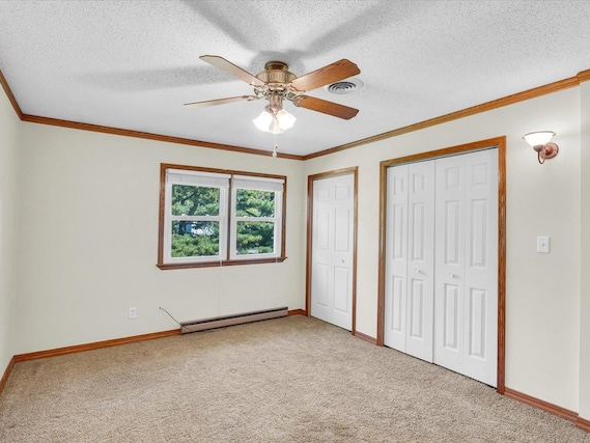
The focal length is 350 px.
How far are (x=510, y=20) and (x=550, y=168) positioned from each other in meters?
1.32

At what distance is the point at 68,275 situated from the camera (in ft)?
12.1

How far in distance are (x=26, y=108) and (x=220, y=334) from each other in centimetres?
308

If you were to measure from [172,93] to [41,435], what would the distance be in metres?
2.57

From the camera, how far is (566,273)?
8.31 feet

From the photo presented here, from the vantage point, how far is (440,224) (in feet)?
11.4

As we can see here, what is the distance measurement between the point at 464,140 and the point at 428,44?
1449 millimetres

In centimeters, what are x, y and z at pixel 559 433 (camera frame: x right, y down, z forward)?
(176, 141, 234)

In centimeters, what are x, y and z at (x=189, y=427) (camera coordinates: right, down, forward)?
(-71, 139, 238)

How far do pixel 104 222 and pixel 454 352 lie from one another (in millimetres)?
3846

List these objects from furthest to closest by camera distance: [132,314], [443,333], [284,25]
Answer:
[132,314] → [443,333] → [284,25]

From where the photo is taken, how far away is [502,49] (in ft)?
6.88

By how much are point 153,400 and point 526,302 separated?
9.81 ft

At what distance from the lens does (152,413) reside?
255 cm

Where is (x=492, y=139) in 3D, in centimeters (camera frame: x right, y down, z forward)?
(168, -70, 300)

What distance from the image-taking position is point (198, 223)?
14.9ft

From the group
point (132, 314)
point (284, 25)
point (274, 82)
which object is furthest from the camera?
point (132, 314)

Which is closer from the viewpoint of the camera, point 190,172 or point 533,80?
point 533,80

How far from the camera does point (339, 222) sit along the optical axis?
478 cm

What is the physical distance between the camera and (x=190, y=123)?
3.72 metres

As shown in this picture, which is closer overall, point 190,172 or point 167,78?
point 167,78

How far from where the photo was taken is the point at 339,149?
15.4ft
